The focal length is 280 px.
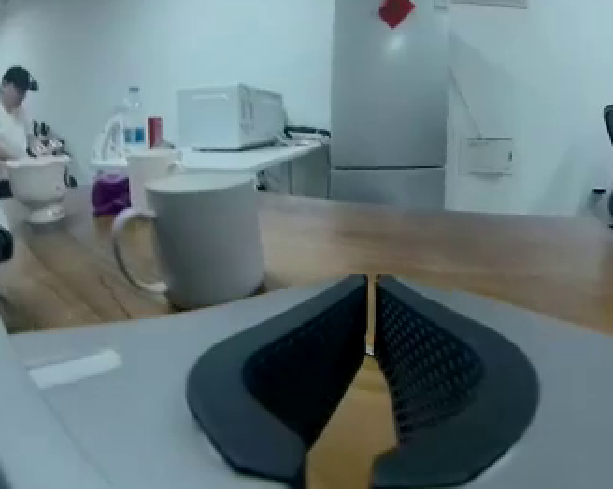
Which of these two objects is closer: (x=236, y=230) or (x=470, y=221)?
(x=236, y=230)

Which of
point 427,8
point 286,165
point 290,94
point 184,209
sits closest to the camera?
point 184,209

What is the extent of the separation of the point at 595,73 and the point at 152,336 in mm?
2119

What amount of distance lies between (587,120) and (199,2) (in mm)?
2801

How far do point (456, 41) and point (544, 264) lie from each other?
1.502 m

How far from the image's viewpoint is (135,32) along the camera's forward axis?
1.825m

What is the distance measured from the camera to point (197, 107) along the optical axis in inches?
40.79

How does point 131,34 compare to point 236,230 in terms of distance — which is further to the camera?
point 131,34

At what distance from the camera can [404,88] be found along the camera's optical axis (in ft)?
3.214

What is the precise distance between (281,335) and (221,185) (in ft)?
0.448

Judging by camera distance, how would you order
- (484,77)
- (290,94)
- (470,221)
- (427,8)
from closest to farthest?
(470,221), (427,8), (484,77), (290,94)

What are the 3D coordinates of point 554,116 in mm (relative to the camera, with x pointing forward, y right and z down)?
(1067, 1370, -626)

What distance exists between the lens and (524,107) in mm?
1106

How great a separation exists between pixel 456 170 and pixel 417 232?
1.289 meters

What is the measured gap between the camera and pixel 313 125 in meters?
1.667

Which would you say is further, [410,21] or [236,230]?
[410,21]

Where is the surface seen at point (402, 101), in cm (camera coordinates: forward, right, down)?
(100.5, 38.5, -57.7)

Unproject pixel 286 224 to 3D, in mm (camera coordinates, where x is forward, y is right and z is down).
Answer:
(392, -27, -26)

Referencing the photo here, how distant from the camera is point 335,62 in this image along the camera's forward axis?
0.974 meters

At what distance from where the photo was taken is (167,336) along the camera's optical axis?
0.081m

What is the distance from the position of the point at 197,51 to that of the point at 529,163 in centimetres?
235.4

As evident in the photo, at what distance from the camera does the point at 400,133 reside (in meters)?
1.063

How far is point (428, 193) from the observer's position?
3.795 feet
